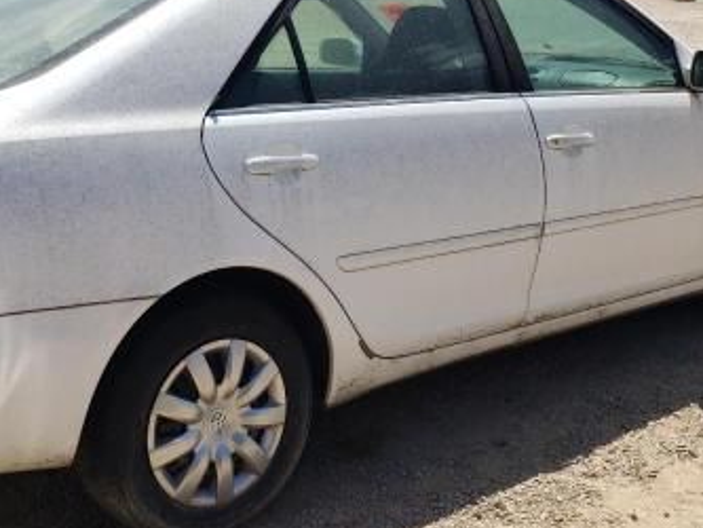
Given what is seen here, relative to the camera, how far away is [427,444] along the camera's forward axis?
382cm

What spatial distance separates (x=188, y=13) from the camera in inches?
117

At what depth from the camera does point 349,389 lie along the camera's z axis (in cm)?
337

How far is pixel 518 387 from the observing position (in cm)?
432

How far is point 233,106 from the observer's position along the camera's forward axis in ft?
9.72

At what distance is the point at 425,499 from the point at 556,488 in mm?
412

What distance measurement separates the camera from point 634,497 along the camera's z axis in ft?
11.5

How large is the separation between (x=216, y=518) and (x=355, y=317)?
680 millimetres

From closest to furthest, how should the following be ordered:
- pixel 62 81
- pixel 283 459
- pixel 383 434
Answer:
pixel 62 81 → pixel 283 459 → pixel 383 434

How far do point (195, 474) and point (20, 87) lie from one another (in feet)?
3.63

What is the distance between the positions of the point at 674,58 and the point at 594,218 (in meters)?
0.87

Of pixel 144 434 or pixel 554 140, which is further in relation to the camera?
pixel 554 140

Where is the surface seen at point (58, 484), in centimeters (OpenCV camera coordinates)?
(-90, 68, 342)

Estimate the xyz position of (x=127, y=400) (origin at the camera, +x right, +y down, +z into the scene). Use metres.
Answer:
(-0.56, 0.34, 2.79)

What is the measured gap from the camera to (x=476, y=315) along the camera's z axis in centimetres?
362

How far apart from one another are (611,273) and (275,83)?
1577mm

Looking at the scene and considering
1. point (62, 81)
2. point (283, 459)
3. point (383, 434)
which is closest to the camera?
point (62, 81)

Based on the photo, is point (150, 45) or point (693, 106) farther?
point (693, 106)

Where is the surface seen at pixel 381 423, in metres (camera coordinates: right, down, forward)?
(0.10, 0.55, 3.99)

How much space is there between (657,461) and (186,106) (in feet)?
6.35

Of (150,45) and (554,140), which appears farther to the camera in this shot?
(554,140)

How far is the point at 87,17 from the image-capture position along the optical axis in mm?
3035

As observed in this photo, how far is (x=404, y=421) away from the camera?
401 cm
